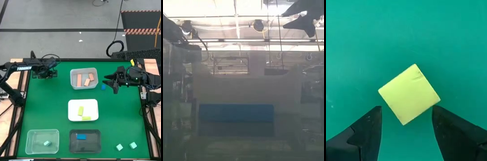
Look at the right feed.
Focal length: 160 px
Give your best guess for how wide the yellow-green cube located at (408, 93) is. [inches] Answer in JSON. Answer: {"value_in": 1.2}
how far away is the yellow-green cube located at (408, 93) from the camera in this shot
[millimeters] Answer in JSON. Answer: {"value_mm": 108}
